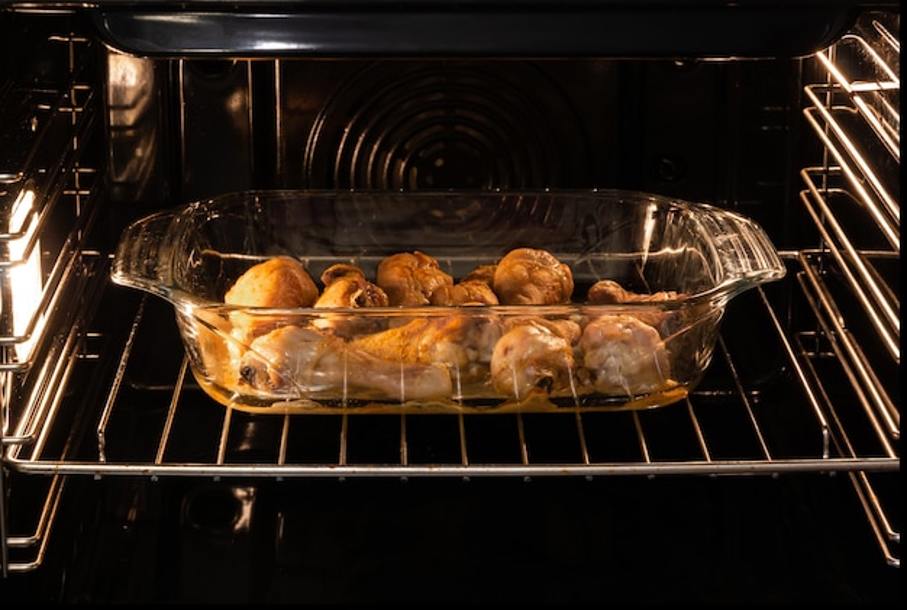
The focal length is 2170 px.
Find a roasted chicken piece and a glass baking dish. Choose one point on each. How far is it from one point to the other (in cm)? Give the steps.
Roasted chicken piece: pixel (333, 368), depth ≈ 116.1 cm
Glass baking dish: pixel (413, 329), depth ≈ 116.8 cm
Gap in the image plane ≈ 4.7 cm
Depth gap = 116.8 − 116.1 = 0.7 cm
Straight-line distance = √(gap in the image plane² + depth gap²) = √(4.7² + 0.7²) = 4.8 cm
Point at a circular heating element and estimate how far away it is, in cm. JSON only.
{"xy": [446, 128], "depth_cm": 134.2}
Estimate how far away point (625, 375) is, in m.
1.18
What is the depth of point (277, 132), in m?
1.34
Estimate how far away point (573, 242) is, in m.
1.36
